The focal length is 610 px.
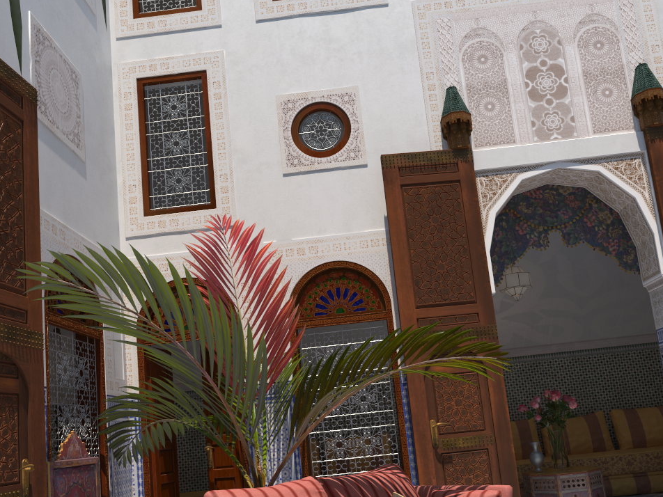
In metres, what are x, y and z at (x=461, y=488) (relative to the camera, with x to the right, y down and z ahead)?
(0.61, 1.11, 2.72)

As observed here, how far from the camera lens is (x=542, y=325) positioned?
5.93 metres

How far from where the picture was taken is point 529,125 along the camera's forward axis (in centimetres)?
404

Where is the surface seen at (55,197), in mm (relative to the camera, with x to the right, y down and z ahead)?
(-1412, -254, 3218)

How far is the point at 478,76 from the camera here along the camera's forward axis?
4.16 metres

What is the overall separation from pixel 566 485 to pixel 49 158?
3.84 meters

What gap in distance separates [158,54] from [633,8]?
3151mm

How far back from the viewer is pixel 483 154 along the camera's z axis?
399cm

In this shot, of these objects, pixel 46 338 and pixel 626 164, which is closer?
pixel 46 338

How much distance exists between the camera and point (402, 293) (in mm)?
3660

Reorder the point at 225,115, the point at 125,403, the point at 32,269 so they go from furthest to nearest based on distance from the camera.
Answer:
the point at 225,115
the point at 125,403
the point at 32,269

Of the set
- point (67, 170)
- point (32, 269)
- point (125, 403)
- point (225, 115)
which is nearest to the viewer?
point (32, 269)

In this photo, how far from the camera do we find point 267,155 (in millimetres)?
4104

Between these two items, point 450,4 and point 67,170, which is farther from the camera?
point 450,4

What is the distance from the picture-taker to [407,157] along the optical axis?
12.9 feet

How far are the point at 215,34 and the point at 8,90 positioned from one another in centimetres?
192

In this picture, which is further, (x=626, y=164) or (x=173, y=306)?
(x=626, y=164)

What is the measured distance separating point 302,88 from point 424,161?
3.19 feet

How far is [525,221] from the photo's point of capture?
4.13 m

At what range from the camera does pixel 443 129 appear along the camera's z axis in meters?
4.00

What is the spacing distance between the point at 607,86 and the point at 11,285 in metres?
3.65

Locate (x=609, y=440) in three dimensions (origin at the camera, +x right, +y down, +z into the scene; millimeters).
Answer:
(2547, 1741, 5350)

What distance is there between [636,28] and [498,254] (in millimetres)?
1693
